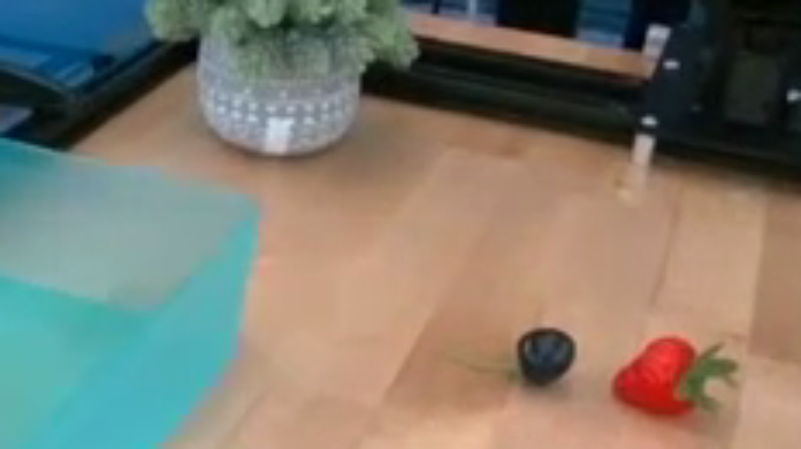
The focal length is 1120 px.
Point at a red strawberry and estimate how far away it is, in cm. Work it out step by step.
Pixel: (661, 381)
Endpoints: (616, 374), (733, 374)
Apparent size = 733 − 616 = 117 px
Physical size ≈ 4.7 cm
Depth = focal length × physical size ÷ apparent size = 1120 × 4.7 ÷ 117 = 45.0 cm
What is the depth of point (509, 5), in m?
1.090
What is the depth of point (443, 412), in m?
0.463
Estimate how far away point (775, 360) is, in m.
0.508
